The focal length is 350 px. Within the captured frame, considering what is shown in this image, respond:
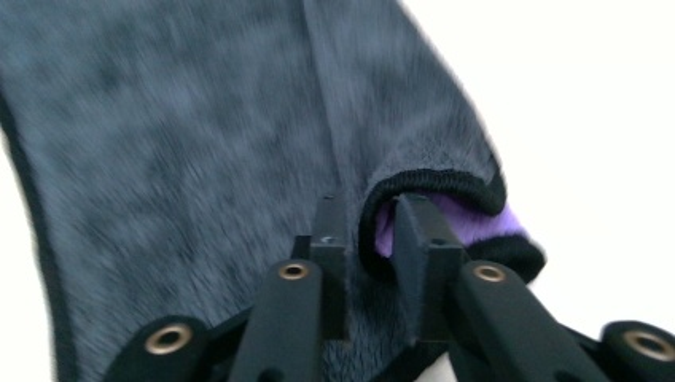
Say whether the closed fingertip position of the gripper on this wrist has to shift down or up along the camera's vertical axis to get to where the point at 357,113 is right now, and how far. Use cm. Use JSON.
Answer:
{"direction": "up", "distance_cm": 3.9}

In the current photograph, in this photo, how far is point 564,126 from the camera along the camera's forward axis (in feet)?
0.52

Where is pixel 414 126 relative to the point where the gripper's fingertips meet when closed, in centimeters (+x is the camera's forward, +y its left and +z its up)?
(0.7, -1.8, 2.9)

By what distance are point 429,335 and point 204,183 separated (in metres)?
0.11

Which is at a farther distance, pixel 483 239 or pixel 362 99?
pixel 362 99

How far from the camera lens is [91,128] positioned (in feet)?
0.55

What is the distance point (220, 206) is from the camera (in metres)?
0.14

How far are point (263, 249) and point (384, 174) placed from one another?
5.4 centimetres

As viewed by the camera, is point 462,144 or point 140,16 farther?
point 140,16

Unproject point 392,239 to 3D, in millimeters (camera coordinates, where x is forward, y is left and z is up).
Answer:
(102, -16, -14)

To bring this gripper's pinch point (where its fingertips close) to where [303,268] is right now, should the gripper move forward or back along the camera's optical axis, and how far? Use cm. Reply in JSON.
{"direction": "back", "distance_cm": 4.2}

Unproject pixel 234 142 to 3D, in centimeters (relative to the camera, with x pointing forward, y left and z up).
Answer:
(15.8, 4.7, 2.2)

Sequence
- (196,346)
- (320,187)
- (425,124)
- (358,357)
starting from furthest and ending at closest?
(320,187) > (425,124) > (358,357) > (196,346)

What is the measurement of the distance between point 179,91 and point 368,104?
9.9cm

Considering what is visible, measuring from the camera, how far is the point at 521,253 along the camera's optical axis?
0.09 metres

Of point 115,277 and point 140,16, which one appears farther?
point 140,16

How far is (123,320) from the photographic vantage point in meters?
0.12

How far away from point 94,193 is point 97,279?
0.04 metres

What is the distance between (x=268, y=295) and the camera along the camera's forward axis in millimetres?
62

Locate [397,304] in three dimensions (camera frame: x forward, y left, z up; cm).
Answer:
(9.7, -1.7, -3.2)

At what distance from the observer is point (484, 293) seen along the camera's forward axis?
62 millimetres

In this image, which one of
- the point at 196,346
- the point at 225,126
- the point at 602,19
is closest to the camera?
the point at 196,346

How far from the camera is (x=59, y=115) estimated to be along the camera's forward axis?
17.4 cm

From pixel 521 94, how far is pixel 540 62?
0.088ft

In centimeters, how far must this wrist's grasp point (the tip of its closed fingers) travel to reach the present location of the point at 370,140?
3.7

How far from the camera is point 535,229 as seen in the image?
0.14m

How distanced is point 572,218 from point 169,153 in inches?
6.79
